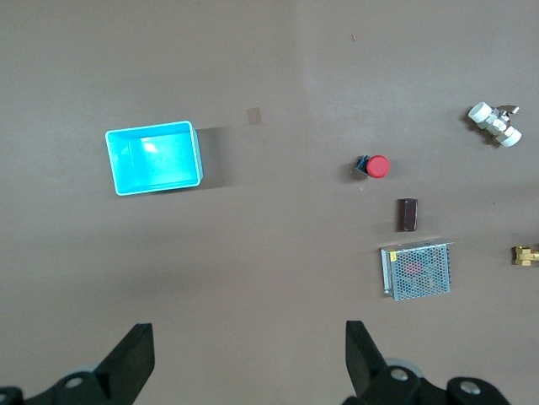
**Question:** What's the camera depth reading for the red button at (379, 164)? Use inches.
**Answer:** 21.3 in

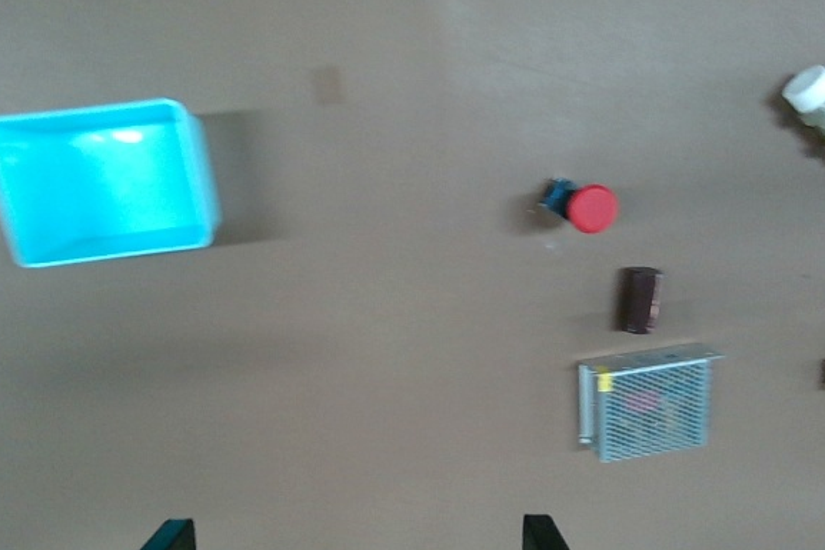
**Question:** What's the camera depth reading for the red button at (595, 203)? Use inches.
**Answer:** 16.9 in

